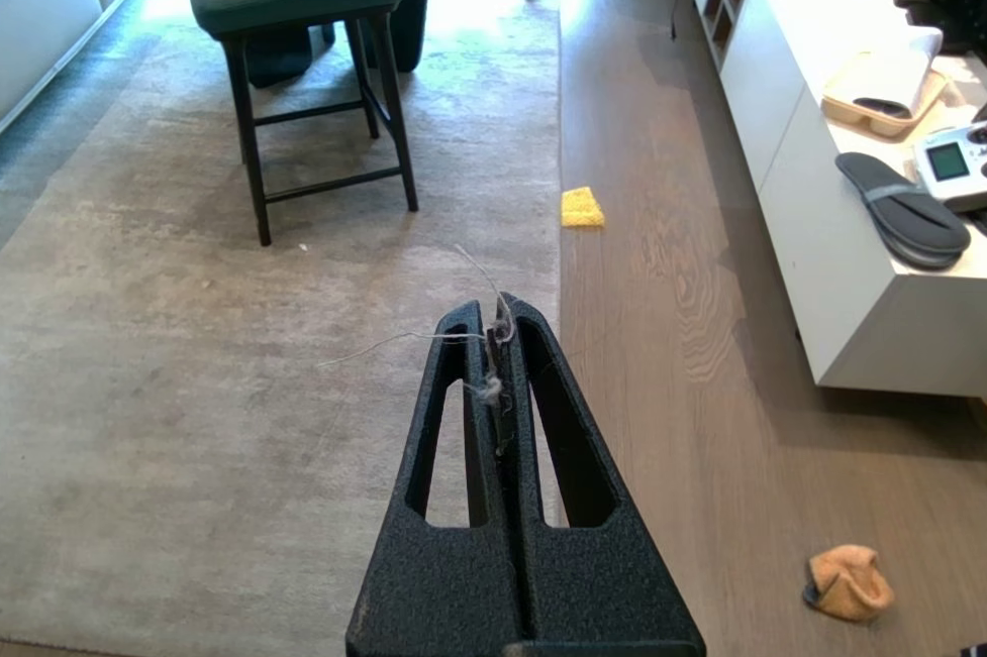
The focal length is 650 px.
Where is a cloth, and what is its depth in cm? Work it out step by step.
Location: (848, 583)
Edges: (806, 603), (881, 571)
Size in the image = √((881 - 806)² + (603 - 571)²) = 82 px
Actual size ≈ 12.9 cm
Depth = focal length · actual size / size in the image = 650 · 12.9 / 82 = 102.3 cm
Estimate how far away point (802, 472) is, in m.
1.24
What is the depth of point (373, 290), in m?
1.57
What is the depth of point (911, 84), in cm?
121.0
